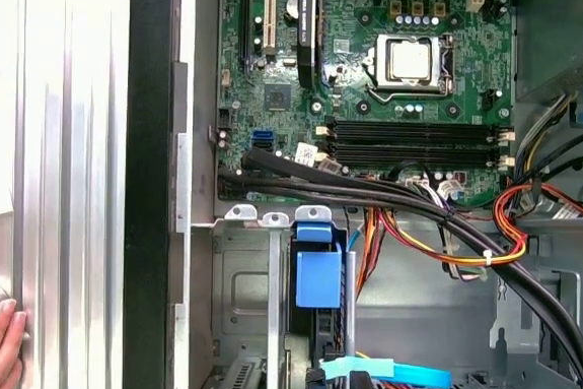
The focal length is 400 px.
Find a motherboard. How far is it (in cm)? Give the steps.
Pixel: (371, 78)
Endpoints: (218, 87), (511, 92)
Span in the image = sqrt((511 - 218)^2 + (92 - 87)^2) = 293 px
Physical span: about 24.6 cm
Distance = focal length * physical span / span in the image = 400 * 24.6 / 293 = 33.6 cm
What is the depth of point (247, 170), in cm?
31.7
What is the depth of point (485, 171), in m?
0.336
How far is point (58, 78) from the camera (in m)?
0.342
